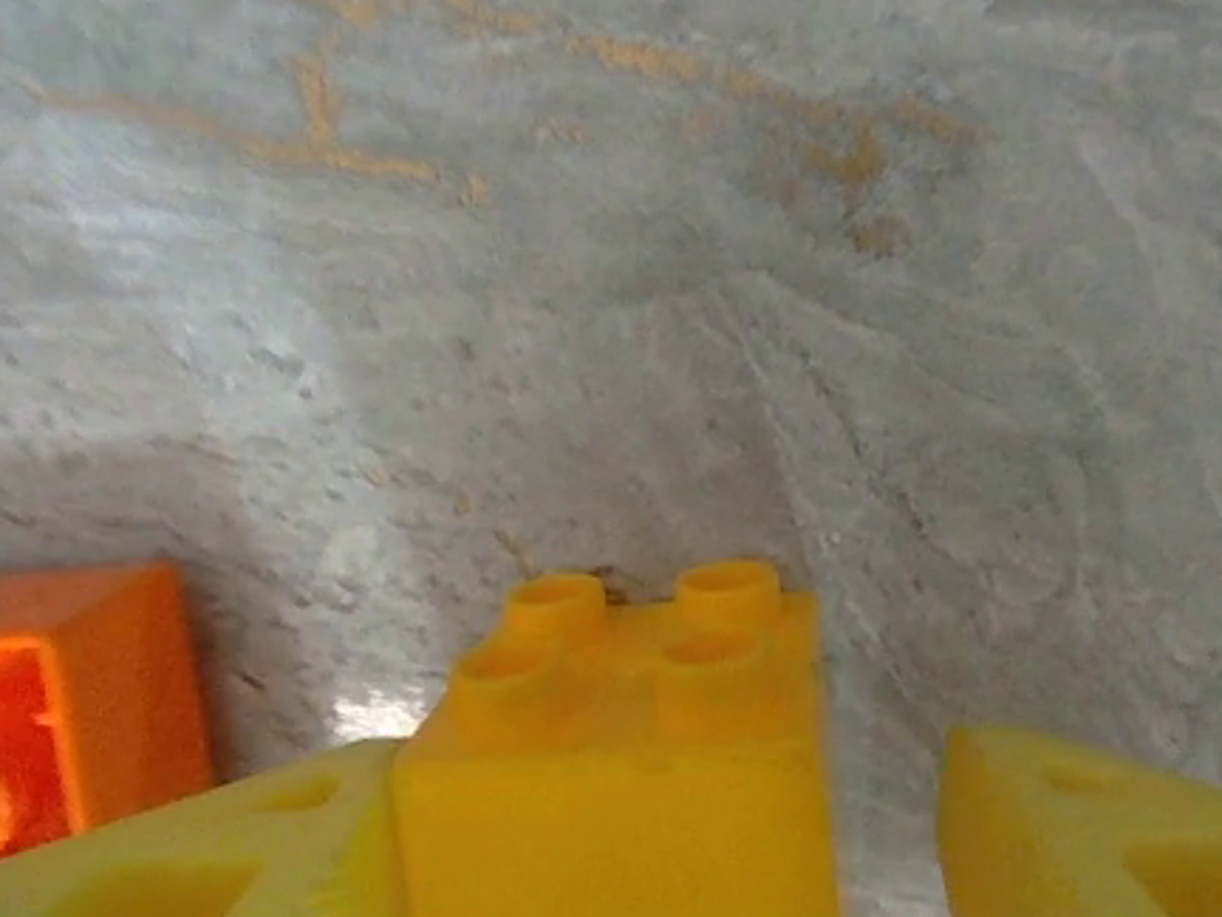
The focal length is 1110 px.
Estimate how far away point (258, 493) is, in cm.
11.2
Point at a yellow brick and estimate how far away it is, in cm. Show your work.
Location: (612, 810)
Opposite edges: (403, 835), (828, 798)
Apparent size = sqrt((828 - 403)^2 + (835 - 798)^2) = 427 px
True size ≈ 3.1 cm
Depth = focal length * true size / apparent size = 1110 * 3.1 / 427 = 8.1 cm
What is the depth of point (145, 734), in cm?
10.5
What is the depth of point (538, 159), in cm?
10.4
